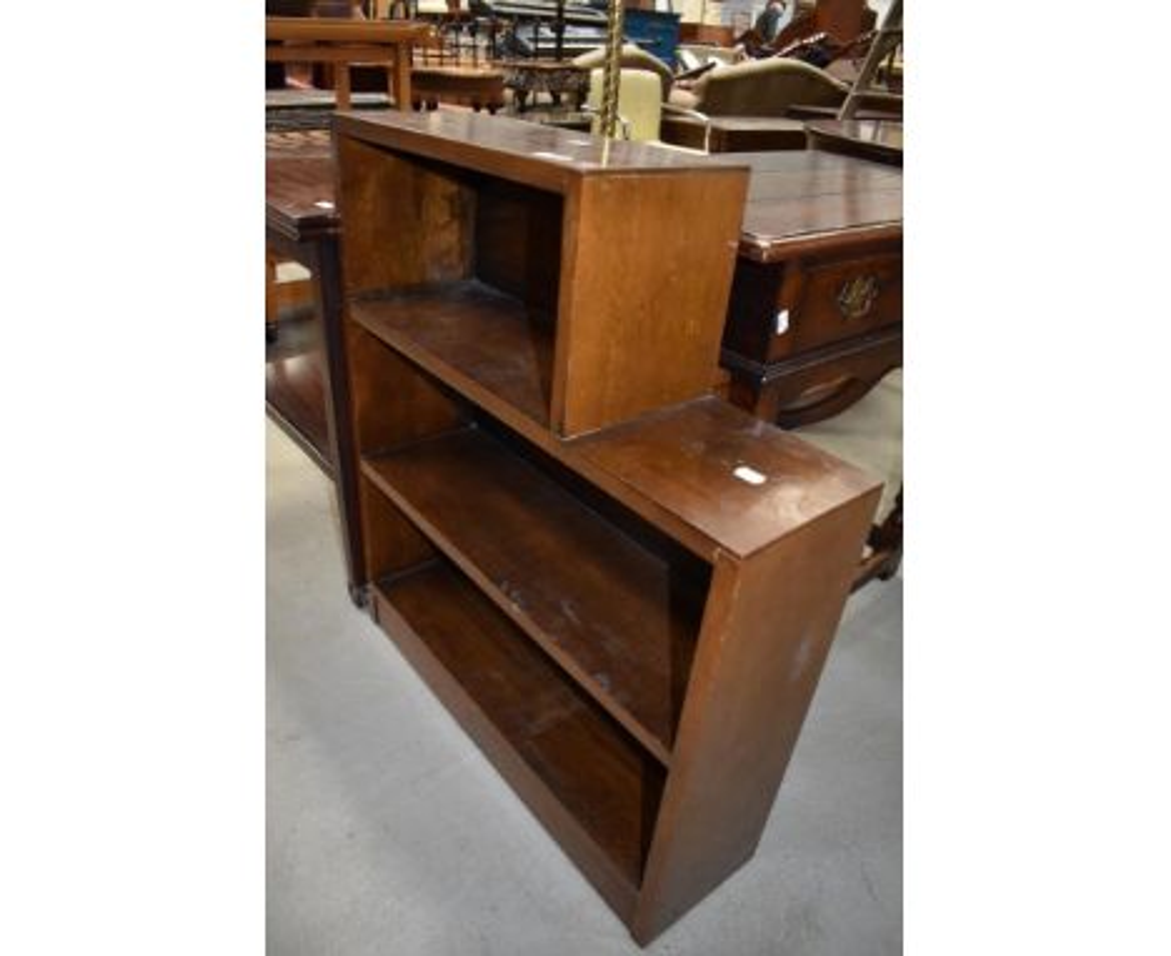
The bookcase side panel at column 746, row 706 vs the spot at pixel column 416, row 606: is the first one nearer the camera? Yes
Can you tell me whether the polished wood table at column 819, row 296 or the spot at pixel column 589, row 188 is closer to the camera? The spot at pixel column 589, row 188
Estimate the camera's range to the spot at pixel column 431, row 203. Roughly 1.56 m
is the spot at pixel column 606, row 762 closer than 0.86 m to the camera No
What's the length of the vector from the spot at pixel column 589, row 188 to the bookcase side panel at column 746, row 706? Roughly 0.64 m
